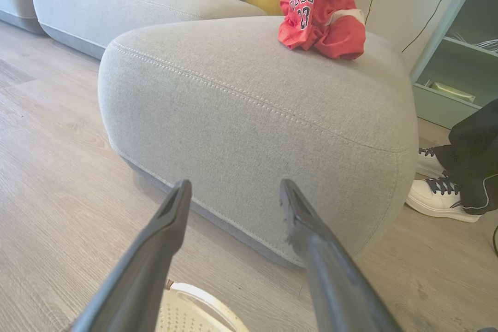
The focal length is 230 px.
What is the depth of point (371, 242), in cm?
31.5
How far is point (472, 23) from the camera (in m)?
1.06
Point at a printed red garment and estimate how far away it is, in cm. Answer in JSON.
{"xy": [317, 27], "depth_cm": 37.2}
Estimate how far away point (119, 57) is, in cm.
37.5
